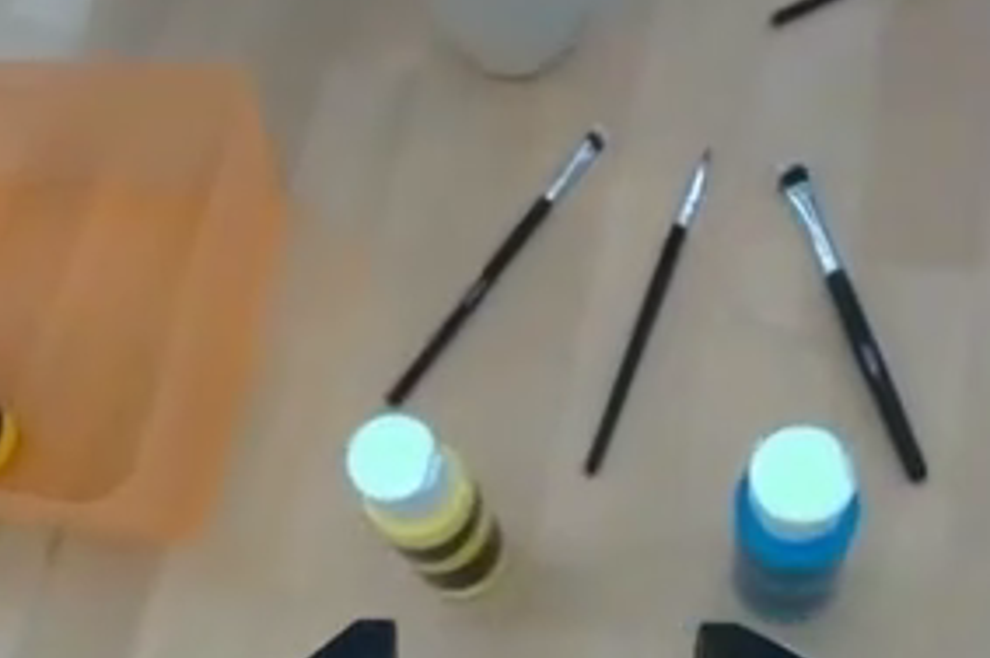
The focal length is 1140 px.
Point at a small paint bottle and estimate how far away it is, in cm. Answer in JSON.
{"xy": [432, 516], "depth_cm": 33.6}
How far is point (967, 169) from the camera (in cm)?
42.0
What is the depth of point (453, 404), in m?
0.437
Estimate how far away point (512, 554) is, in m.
0.410
